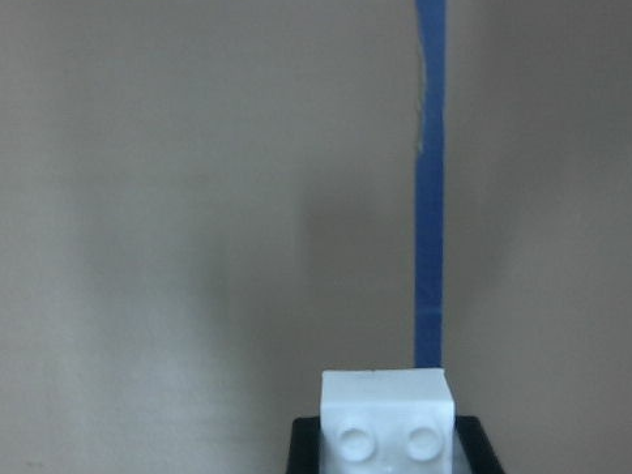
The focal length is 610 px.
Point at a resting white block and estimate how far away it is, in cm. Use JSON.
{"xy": [388, 418], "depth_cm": 14.3}
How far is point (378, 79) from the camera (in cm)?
19.8
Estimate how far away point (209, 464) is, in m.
0.232
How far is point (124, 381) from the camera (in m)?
0.225
